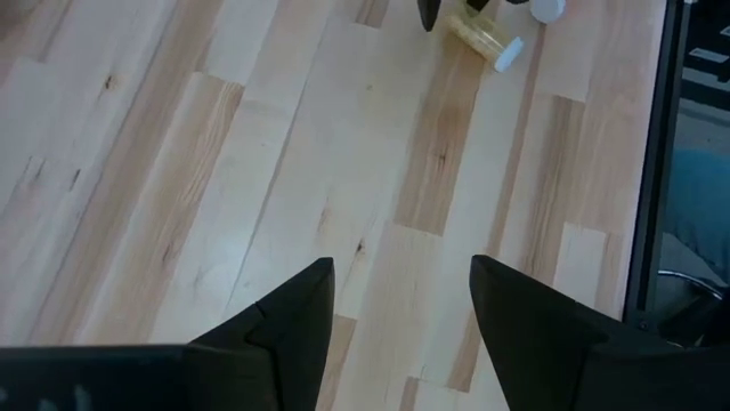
Query: In this picture, how far from the camera is the point at (639,111)?
Result: ~0.298 meters
Query: Along the viewing direction, how far away is the point at (262,207)?
Result: ~0.271 meters
Query: Give the 3D distance separating the yellow bottle at (481,37) and the point at (639,111).
Result: ~0.141 meters
Query: What distance is the yellow bottle at (481,37) from the camera at?
Result: ~0.304 meters
